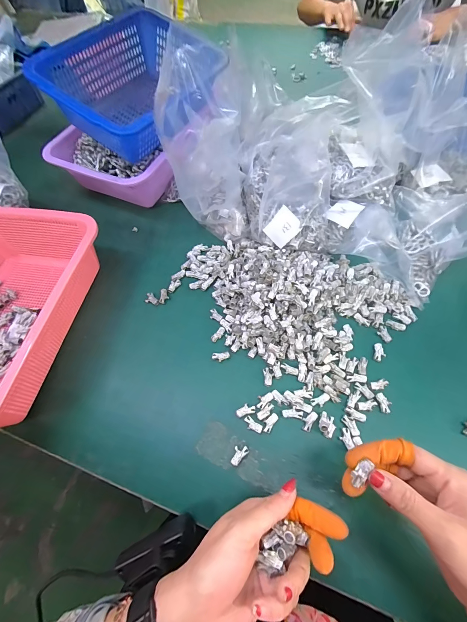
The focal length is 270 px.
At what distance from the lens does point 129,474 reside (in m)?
0.290

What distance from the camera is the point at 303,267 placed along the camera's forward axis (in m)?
0.360

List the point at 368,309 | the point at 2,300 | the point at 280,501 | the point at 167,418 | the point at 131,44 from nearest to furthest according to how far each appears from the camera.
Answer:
the point at 280,501 → the point at 167,418 → the point at 368,309 → the point at 2,300 → the point at 131,44

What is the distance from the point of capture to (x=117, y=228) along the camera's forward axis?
1.533 feet

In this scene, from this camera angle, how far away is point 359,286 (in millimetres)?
360

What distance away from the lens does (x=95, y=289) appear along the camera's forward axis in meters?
0.412

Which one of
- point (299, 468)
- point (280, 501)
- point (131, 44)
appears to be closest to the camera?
point (280, 501)

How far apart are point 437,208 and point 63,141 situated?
0.633 meters

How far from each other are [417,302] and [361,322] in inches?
3.22

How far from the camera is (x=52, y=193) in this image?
541 mm

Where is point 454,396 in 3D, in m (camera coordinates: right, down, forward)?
(0.254, 0.098, 0.310)

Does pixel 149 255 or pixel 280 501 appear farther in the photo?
pixel 149 255

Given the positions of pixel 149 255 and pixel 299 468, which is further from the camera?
pixel 149 255

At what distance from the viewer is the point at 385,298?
36.7 cm

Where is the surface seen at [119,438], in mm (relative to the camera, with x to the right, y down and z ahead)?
(-130, 146, 307)

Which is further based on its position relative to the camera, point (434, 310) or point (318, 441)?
point (434, 310)

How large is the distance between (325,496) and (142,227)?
466 mm

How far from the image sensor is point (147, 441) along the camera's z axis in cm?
30.4

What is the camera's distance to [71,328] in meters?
0.377

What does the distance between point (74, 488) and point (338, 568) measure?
0.968m

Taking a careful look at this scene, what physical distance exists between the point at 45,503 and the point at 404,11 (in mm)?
1563

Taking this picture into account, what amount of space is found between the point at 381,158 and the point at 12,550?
4.546 feet

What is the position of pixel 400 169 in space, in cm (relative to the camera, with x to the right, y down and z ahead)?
(28.9, -24.4, 46.5)
